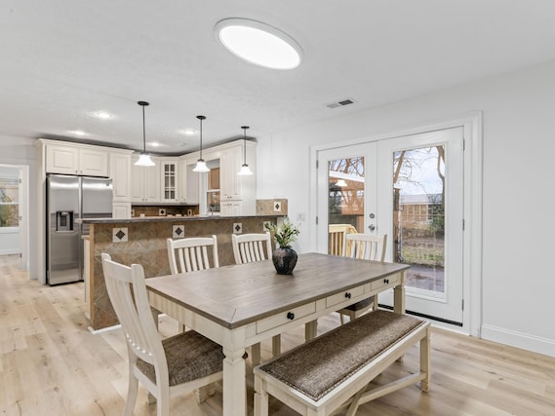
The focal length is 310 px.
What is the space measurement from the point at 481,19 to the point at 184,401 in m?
2.99

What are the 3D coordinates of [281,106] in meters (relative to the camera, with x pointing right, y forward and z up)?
(0.04, 3.50, 1.16)

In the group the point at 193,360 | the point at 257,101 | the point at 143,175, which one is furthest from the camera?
the point at 143,175

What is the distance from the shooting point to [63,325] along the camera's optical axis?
302 cm

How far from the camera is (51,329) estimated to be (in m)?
2.92

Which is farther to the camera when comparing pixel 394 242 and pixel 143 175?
pixel 143 175

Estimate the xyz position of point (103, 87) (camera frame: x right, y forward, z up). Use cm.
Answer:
(-163, 284, 114)

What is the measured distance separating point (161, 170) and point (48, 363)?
14.3ft

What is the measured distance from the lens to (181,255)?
243 centimetres

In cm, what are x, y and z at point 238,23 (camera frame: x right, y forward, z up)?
(-24, 184, 111)

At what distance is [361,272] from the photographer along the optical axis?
2.17m

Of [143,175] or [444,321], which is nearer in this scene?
[444,321]

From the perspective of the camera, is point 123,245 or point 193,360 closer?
point 193,360

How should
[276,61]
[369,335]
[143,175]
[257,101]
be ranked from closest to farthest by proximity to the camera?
[369,335]
[276,61]
[257,101]
[143,175]

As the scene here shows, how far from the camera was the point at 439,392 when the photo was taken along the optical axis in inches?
78.9

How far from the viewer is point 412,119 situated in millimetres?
3257

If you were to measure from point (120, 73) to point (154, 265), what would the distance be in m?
1.85

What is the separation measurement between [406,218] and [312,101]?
5.36ft

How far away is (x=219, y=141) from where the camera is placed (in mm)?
5264

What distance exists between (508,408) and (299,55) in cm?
259

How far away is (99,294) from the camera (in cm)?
292

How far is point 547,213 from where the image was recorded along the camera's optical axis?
2.50m

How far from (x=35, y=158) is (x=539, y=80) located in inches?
260
